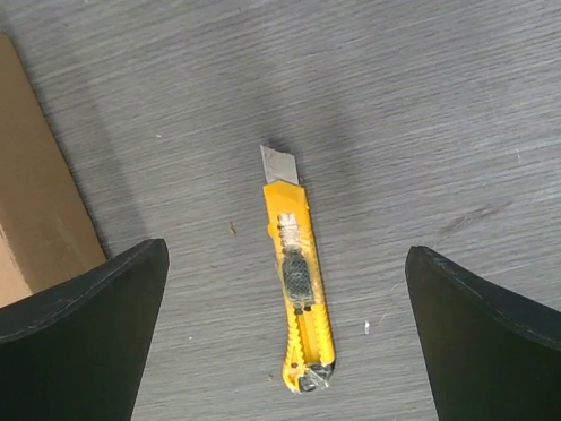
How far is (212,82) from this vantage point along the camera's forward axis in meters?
0.241

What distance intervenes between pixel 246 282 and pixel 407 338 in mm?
100

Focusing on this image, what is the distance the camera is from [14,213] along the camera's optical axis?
0.220 meters

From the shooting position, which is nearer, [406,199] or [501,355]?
[501,355]

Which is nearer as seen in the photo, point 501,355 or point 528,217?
point 501,355

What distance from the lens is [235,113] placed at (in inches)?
9.55

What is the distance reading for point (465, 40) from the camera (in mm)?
214

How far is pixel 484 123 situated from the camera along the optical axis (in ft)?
0.729

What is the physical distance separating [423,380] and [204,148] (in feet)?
0.615

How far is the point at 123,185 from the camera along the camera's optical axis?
26.4 cm

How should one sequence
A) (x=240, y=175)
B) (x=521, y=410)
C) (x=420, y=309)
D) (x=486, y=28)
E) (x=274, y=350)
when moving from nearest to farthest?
(x=521, y=410)
(x=420, y=309)
(x=486, y=28)
(x=240, y=175)
(x=274, y=350)

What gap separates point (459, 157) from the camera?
228 millimetres

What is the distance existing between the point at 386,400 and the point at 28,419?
235 mm

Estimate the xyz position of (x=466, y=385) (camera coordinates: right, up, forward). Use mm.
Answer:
(43, -40, 101)

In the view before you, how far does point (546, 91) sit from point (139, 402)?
1.008 feet

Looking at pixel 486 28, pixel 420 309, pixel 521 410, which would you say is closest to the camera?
pixel 521 410

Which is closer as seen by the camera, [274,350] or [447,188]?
[447,188]

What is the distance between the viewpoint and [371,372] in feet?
0.874

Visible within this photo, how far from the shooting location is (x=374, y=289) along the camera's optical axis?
253 mm

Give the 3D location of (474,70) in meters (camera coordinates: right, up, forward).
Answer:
(0.097, 0.070, 0.217)

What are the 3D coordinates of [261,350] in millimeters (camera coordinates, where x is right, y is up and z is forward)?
(-11, -86, 275)

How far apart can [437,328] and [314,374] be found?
6.38 inches

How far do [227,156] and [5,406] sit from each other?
19.0 centimetres
